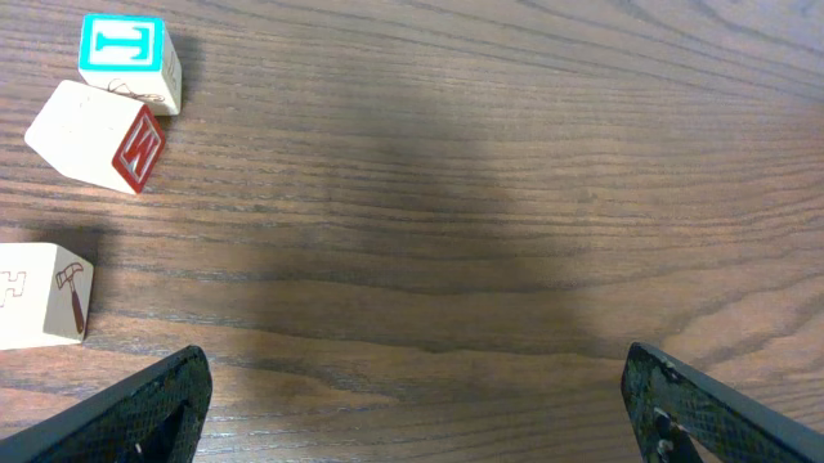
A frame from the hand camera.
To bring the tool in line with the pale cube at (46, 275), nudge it left.
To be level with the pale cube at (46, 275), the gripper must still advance 2 inches.
